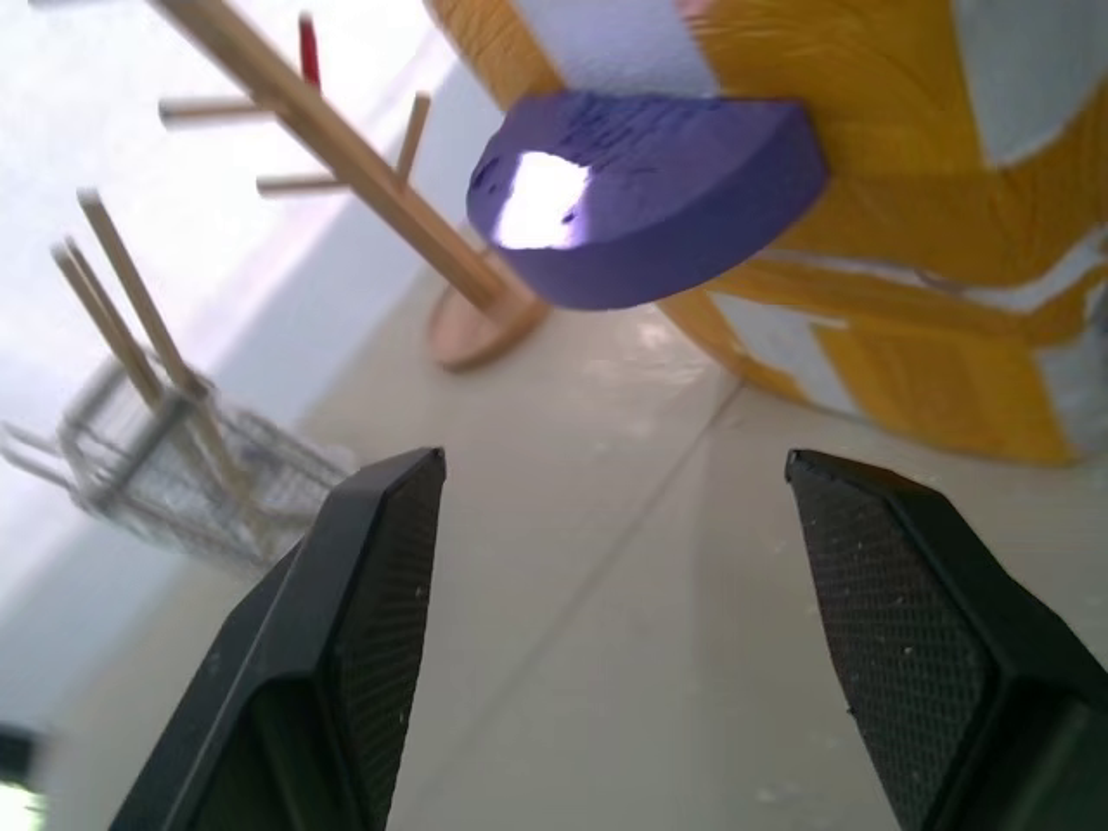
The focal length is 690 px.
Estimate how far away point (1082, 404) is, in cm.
18.0
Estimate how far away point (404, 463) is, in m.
0.091
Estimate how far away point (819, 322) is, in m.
0.204
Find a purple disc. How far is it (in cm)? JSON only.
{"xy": [617, 203], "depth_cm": 13.6}
